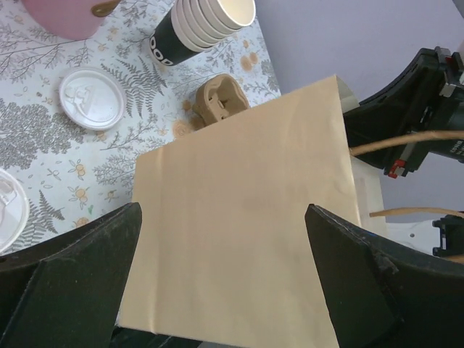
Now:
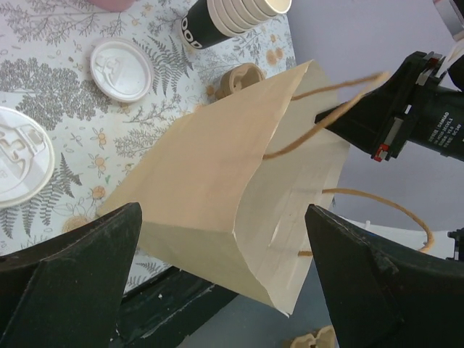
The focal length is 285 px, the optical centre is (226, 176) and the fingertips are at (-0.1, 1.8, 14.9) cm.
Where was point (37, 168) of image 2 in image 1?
[10, 218]
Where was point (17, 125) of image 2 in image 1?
out of view
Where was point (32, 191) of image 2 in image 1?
[8, 240]
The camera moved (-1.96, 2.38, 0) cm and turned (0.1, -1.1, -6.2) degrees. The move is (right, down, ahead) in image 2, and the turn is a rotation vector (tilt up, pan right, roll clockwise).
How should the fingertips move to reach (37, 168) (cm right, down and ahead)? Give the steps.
In image 1: (10, 218)
Lens distortion: small
Without the rotation = (10, 218) rotated by (-0.1, 1.1, 6.2) degrees = (15, 195)
Shift in y = 195 - 168 = 27 px
Pixels from centre = 195 - 176 = 19 px
Depth = (focal length * move down - pixels from centre * move ahead) / shift = (285 * 2.38 - 19 * 0) / 27 = (678.3 - 0) / 27 = 678.3 / 27 = 25.1 cm
Right of the camera: about -16.9 cm
Down from the camera: about -0.7 cm
Offset = (right, down, depth) - fingertips = (-16.9, -0.7, 25.1) - (-0.1, 1.8, 14.9) = (-16.8, -2.5, 10.2) cm
Between the fingers? no
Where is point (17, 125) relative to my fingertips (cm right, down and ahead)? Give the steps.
In image 1: out of view, so can't triangulate
Depth: about 24.2 cm
Right of the camera: about -18.0 cm
Down from the camera: about -4.4 cm
Offset = (right, down, depth) - fingertips = (-18.0, -4.4, 24.2) - (-0.1, 1.8, 14.9) = (-17.9, -6.2, 9.3) cm
Between the fingers? no
